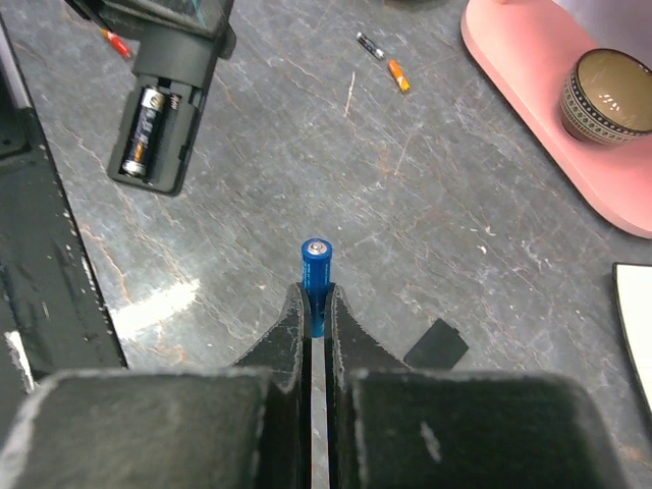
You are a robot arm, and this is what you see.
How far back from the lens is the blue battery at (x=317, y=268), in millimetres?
approximately 131 millimetres
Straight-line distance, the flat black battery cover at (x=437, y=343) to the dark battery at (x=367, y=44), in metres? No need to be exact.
approximately 0.36 metres
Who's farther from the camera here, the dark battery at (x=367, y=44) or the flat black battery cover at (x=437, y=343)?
the dark battery
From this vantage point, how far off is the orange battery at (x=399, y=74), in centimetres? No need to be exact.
approximately 48 centimetres
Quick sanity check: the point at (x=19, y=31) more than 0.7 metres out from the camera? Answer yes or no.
no
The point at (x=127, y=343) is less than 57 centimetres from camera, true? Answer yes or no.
yes
